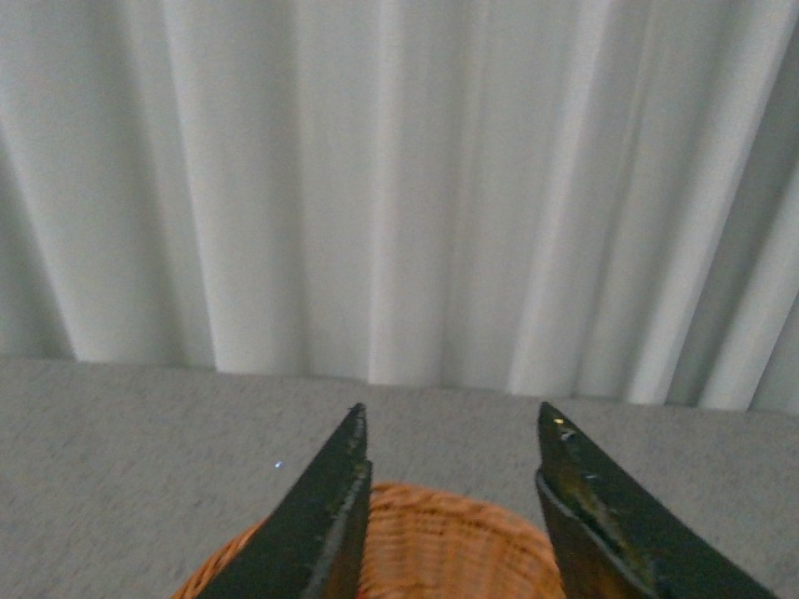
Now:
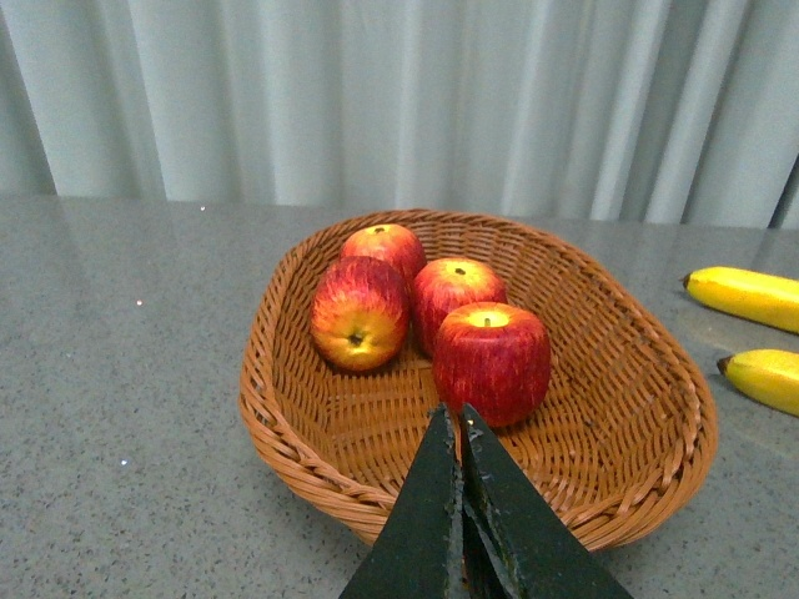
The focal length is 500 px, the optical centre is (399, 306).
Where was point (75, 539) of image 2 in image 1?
out of view
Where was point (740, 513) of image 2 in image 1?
out of view
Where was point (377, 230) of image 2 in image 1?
out of view
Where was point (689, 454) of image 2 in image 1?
out of view
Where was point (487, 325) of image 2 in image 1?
out of view
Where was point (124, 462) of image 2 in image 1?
out of view
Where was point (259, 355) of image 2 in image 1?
out of view
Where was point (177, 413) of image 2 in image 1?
out of view
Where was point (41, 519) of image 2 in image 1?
out of view
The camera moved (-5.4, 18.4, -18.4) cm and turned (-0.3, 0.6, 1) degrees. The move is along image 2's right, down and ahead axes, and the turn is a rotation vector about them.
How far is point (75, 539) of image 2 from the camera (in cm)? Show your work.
Same point in image 1: out of view, so can't triangulate
Depth by eye ~ 22.8 cm
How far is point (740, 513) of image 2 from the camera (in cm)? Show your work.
Same point in image 1: out of view, so can't triangulate
Depth by eye ~ 25.5 cm
